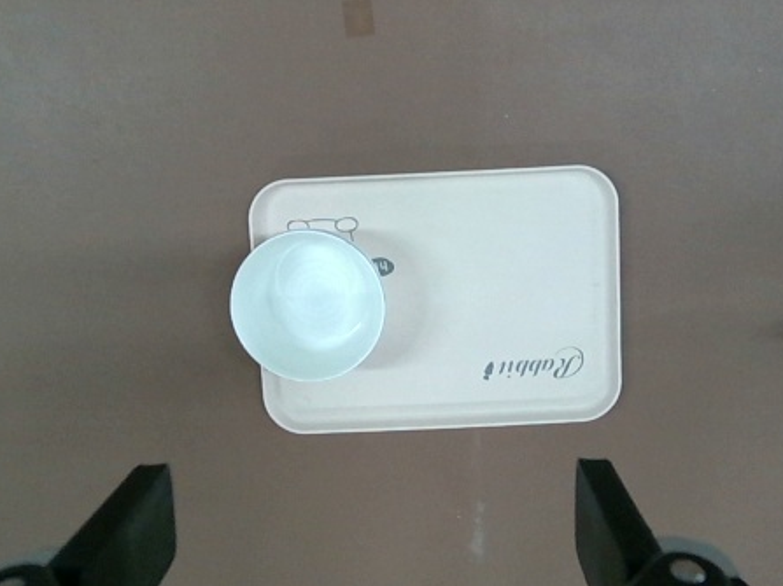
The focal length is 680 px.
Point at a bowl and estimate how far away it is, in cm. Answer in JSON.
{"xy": [305, 301], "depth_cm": 56.3}
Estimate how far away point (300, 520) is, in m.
0.604
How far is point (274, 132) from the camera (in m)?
0.565
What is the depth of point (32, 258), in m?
0.580
